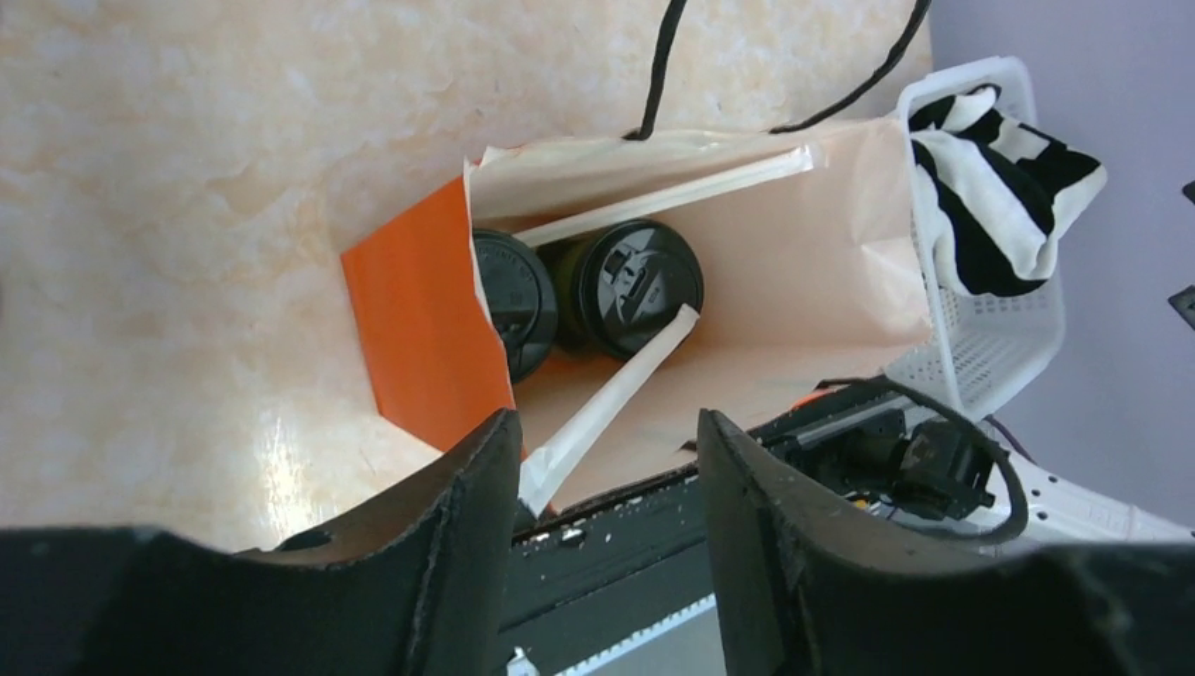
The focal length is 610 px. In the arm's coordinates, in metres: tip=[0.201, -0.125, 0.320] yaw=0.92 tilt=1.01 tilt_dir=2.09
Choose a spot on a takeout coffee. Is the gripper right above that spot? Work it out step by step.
Takeout coffee: at (641, 289)
Going straight down, the gripper lands at: (424, 386)
Error right in the image ~ 0.135 m
Error up in the image ~ 0.055 m
Image right, in the arm's axes = (cos(yaw), sin(yaw)) = (cos(0.92), sin(0.92)) = (0.606, 0.796)
Image up, in the arm's axes = (-sin(yaw), cos(yaw)) = (-0.796, 0.606)
Move = error right * image right + error up * image up = 0.135 * (0.606, 0.796) + 0.055 * (-0.796, 0.606) = (0.038, 0.141) m
New position = tip + move = (0.201, -0.125) + (0.038, 0.141) = (0.239, 0.016) m
Distance to move = sqrt(0.038**2 + 0.141**2) = 0.146 m
Lined up (within 0.02 m)? 0.146 >= 0.02, so no
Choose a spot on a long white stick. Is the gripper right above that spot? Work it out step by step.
Long white stick: at (613, 402)
Going straight down, the gripper lands at: (424, 386)
Error right in the image ~ 0.047 m
Error up in the image ~ -0.003 m
Image right, in the arm's axes = (cos(yaw), sin(yaw)) = (cos(0.92), sin(0.92)) = (0.606, 0.796)
Image up, in the arm's axes = (-sin(yaw), cos(yaw)) = (-0.796, 0.606)
Move = error right * image right + error up * image up = 0.047 * (0.606, 0.796) + (-0.003) * (-0.796, 0.606) = (0.031, 0.036) m
New position = tip + move = (0.201, -0.125) + (0.031, 0.036) = (0.232, -0.089) m
Distance to move = sqrt(0.031**2 + 0.036**2) = 0.048 m
Lined up (within 0.02 m)? 0.048 >= 0.02, so no
